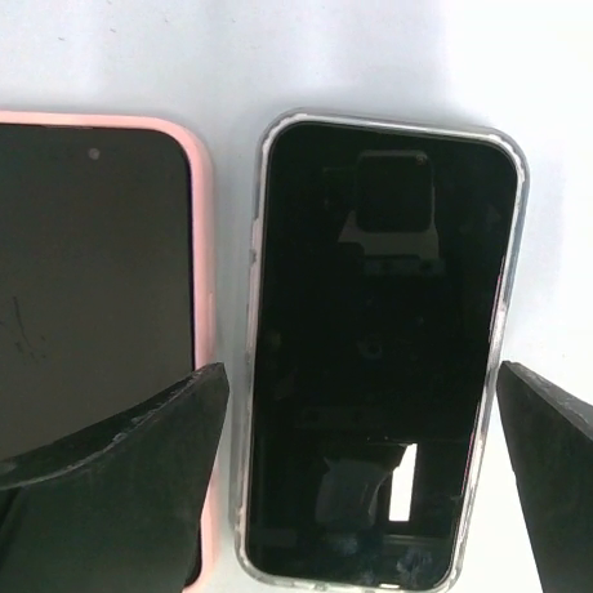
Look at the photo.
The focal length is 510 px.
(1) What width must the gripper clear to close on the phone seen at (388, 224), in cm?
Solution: 7.4cm
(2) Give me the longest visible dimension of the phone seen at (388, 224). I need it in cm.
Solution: 14.5cm
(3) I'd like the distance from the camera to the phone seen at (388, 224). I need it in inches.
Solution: 5.5in
